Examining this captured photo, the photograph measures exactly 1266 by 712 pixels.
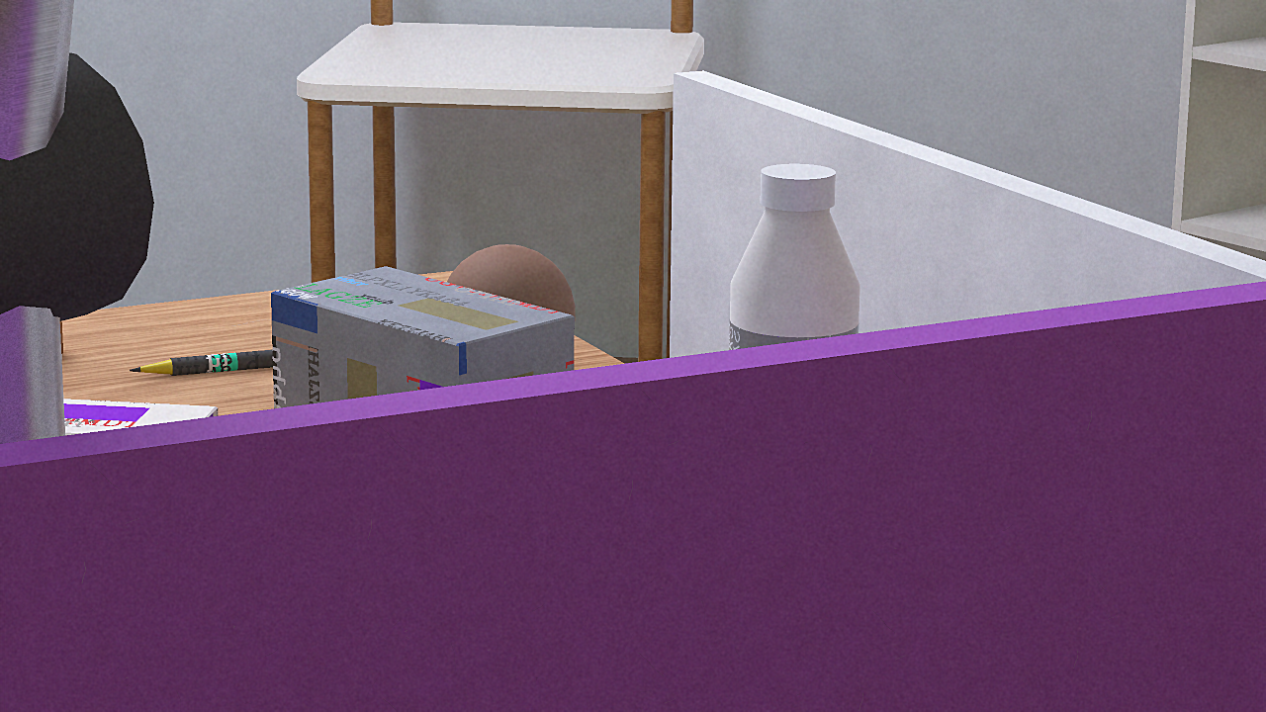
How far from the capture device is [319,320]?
1.21 meters

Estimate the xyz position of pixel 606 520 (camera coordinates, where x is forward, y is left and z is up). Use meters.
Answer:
(0.829, 0.008, -0.050)

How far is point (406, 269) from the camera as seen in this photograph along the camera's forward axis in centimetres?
368.4

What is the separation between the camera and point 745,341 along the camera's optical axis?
43.52 inches

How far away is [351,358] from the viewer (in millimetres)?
1197

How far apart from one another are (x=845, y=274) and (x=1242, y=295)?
211mm

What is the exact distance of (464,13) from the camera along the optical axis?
11.751 ft

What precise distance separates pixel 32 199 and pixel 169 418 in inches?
12.06

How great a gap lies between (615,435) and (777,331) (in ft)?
0.93

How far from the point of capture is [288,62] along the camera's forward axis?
142.64 inches

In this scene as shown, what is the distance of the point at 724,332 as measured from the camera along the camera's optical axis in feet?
5.23

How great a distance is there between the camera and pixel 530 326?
3.859ft

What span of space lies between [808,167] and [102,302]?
1.064 feet

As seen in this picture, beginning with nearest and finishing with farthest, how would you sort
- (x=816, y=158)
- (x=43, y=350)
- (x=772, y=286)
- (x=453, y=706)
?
(x=453, y=706) < (x=43, y=350) < (x=772, y=286) < (x=816, y=158)

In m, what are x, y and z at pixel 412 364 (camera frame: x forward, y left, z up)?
(1.169, 0.094, -0.004)

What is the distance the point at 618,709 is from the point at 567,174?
2.80 metres

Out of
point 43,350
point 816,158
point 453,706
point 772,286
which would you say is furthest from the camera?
point 816,158

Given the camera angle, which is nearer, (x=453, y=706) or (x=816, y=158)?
(x=453, y=706)

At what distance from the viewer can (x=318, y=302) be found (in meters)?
1.21

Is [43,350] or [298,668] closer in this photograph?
[298,668]

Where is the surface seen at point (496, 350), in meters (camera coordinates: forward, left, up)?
(1.163, 0.058, 0.002)

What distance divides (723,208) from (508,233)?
209.2cm

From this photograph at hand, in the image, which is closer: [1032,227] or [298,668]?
[298,668]
